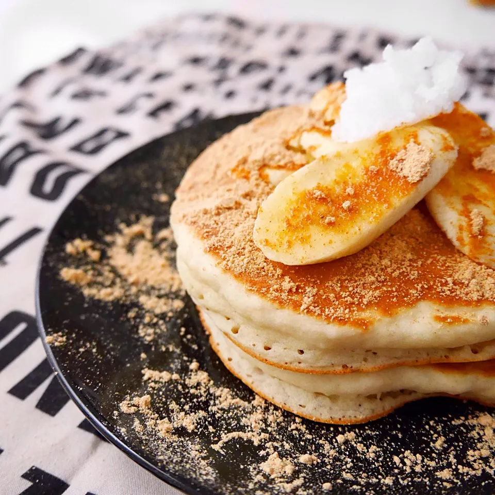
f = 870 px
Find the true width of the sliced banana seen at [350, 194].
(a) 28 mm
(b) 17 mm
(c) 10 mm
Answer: a
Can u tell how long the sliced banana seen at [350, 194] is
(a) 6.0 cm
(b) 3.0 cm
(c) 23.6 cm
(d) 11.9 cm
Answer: a
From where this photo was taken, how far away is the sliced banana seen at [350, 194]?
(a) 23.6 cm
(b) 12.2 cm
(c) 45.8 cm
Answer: a
